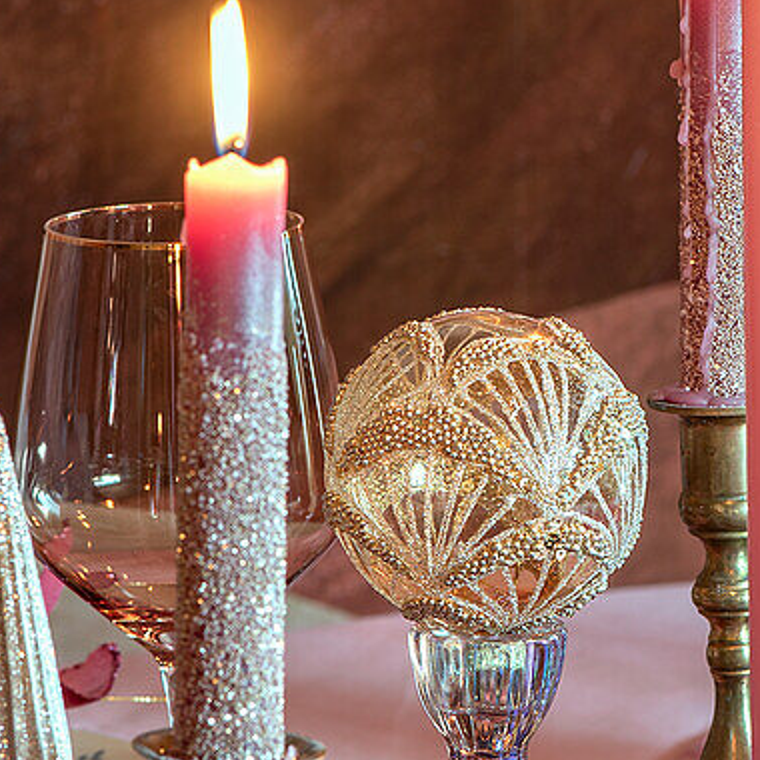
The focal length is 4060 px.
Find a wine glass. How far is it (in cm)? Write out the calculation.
Location: (133, 411)
Edges: (141, 205), (163, 671)
Apparent size = √((163 − 141)² + (671 − 205)²) = 467 px
Actual size ≈ 12.0 cm
Depth = focal length × actual size ÷ apparent size = 4060 × 12.0 ÷ 467 = 104.3 cm
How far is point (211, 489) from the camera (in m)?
0.814
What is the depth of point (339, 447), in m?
1.041
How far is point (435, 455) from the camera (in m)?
1.021
